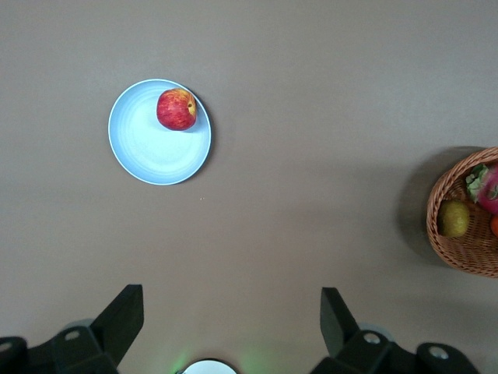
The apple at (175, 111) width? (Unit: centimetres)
6.6 centimetres
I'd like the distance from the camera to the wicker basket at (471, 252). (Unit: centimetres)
60.0 centimetres
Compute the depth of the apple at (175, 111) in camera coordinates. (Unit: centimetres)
51.3 centimetres
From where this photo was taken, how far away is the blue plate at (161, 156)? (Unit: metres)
0.603 metres
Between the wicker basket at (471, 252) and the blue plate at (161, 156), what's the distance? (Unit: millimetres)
651 millimetres
